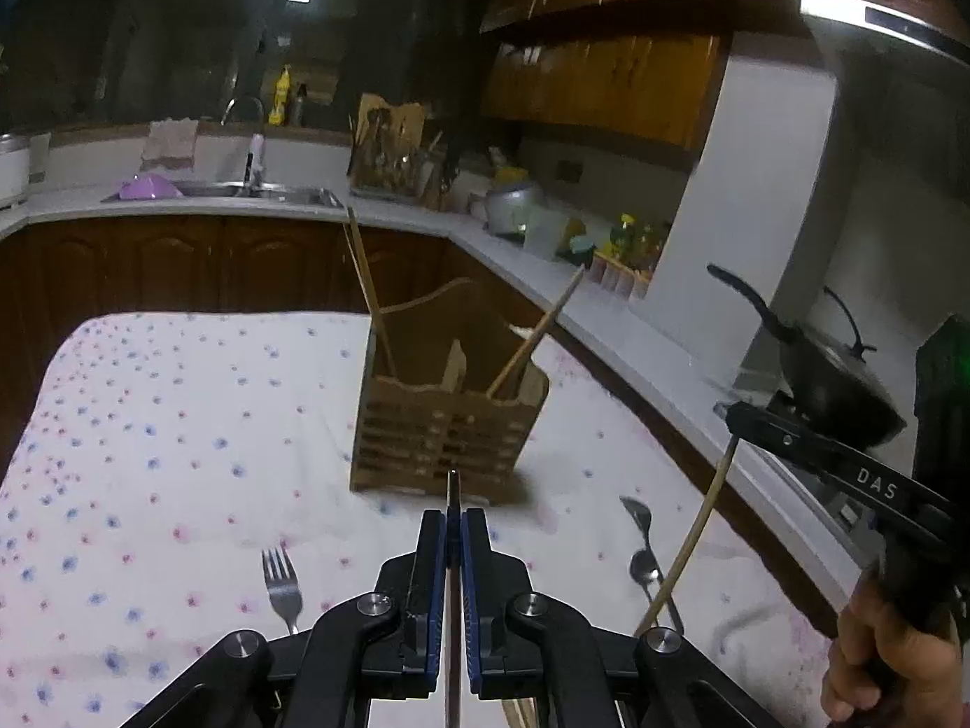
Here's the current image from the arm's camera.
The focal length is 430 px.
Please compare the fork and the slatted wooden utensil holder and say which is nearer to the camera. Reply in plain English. The fork is closer to the camera.
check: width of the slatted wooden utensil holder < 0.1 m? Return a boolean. false
